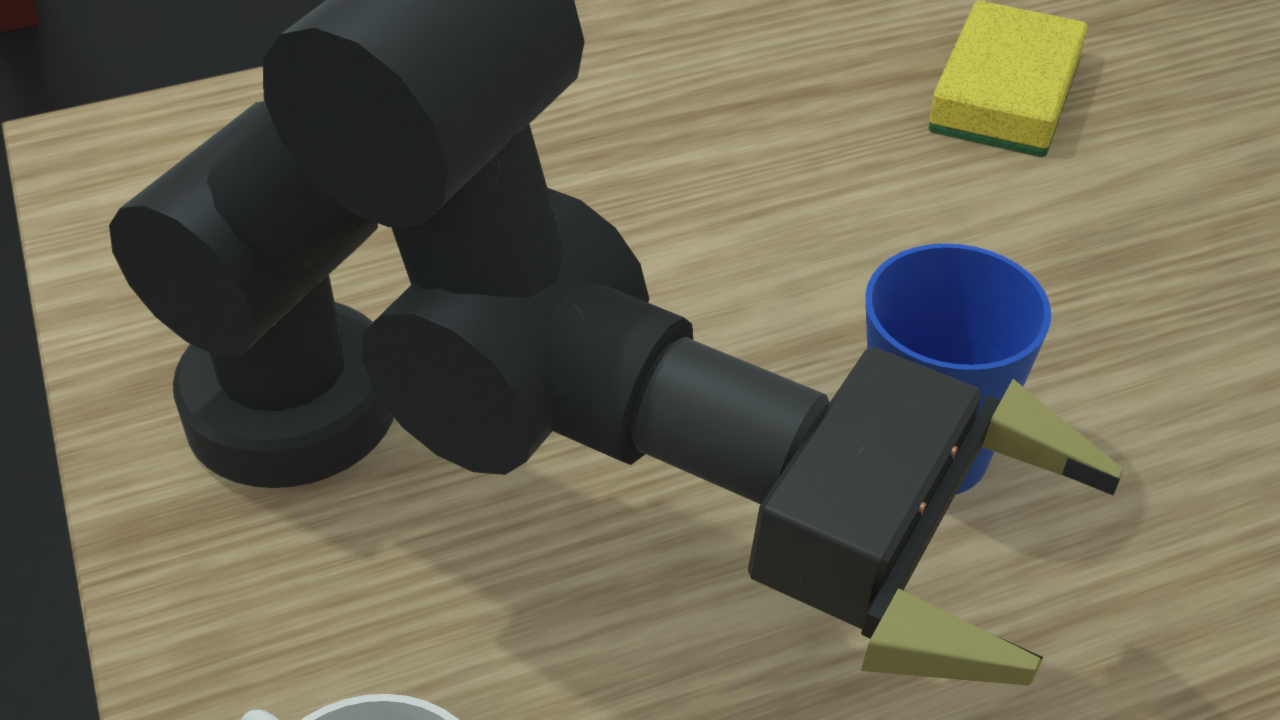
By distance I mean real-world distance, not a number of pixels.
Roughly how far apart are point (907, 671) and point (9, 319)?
1.703 m

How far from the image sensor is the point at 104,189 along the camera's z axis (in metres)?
0.934

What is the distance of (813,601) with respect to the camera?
56.7 cm

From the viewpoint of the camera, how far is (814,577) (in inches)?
22.03

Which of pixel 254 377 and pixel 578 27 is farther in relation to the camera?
pixel 254 377

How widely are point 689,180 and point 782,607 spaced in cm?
31.5

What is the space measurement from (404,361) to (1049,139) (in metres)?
0.490

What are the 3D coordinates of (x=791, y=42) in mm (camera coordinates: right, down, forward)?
(101, -212, 1040)

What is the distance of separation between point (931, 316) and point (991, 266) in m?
0.042

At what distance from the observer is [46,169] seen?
948 mm

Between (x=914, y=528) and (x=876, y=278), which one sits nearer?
(x=914, y=528)

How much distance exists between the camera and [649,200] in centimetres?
92.4

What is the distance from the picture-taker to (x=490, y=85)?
551 mm

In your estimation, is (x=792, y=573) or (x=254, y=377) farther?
(x=254, y=377)

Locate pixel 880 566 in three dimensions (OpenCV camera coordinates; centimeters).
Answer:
(8.4, 7.2, 54.1)

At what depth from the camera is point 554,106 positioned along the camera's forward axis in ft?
3.251

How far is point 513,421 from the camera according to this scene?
1.976 feet

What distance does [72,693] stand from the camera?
5.202ft

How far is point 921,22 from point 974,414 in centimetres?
51.6

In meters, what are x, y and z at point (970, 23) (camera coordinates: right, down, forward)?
(0.213, -0.217, 1.002)

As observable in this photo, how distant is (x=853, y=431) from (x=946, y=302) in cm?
19.4
